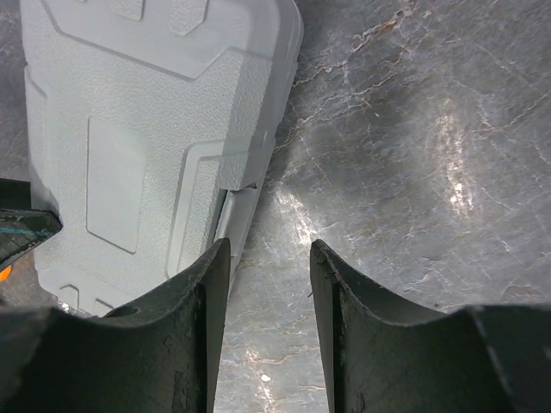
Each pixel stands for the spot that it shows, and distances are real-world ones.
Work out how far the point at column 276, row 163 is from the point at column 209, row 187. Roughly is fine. It comes to 5 centimeters.
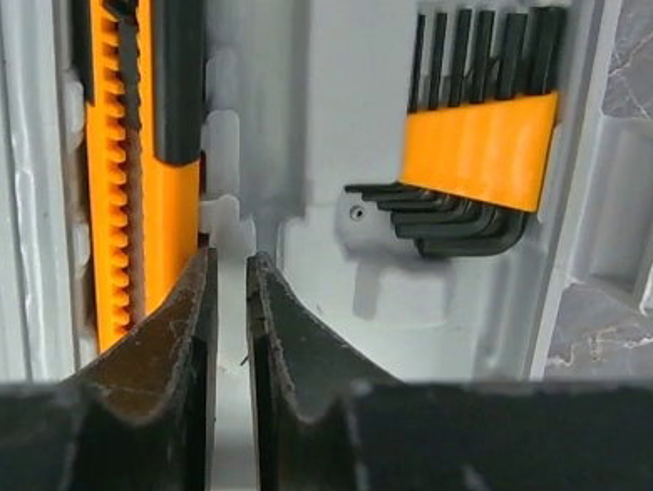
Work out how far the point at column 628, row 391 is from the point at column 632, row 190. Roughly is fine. It comes to 13 centimeters.
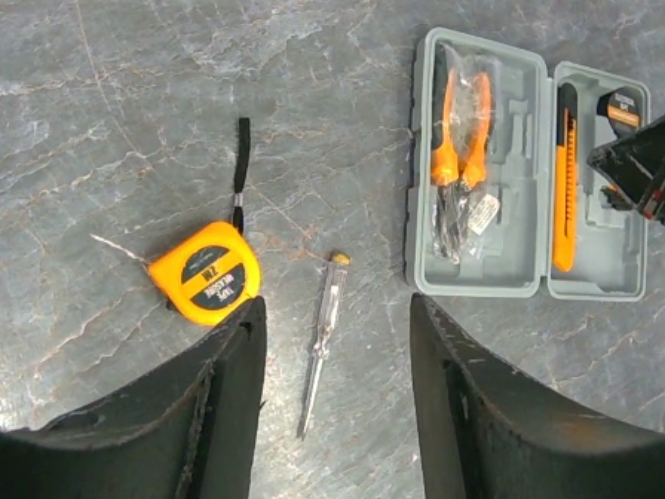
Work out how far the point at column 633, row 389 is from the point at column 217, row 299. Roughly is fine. It comes to 42 centimeters.
